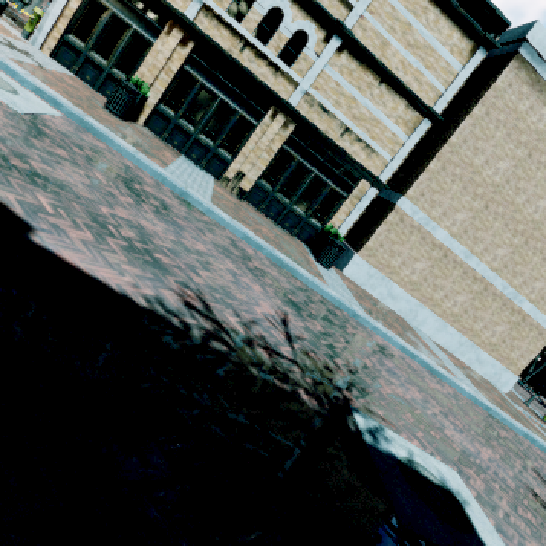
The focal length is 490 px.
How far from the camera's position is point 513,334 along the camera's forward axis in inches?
768

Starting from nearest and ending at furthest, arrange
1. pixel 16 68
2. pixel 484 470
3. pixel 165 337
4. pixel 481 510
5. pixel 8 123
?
pixel 165 337
pixel 481 510
pixel 8 123
pixel 484 470
pixel 16 68

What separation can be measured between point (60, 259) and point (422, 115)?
14.9m

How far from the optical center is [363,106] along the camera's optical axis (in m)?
16.4

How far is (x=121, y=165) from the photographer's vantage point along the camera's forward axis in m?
9.62

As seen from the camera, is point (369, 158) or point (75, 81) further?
point (369, 158)

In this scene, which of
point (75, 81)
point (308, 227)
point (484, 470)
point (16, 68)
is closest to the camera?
point (484, 470)

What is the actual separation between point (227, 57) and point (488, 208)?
10.6 meters

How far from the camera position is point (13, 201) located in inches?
196

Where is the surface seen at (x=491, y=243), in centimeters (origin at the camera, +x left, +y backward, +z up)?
(-840, -1829, 108)

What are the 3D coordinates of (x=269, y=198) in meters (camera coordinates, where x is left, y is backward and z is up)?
(0.04, -17.17, 2.56)

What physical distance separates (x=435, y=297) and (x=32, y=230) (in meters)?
16.5

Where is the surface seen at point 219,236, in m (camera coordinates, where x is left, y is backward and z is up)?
(1.04, -9.95, 0.71)

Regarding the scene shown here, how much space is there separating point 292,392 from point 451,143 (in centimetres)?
1445

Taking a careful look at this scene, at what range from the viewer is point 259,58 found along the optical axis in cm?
1577

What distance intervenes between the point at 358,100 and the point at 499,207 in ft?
21.8

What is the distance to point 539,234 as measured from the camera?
18.3 metres

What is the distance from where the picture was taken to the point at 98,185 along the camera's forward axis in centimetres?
742

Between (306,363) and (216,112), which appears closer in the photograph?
(306,363)

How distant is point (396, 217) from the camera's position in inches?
696

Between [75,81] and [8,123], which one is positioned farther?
[75,81]

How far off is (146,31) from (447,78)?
32.0ft

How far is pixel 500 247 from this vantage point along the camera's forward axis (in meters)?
18.4
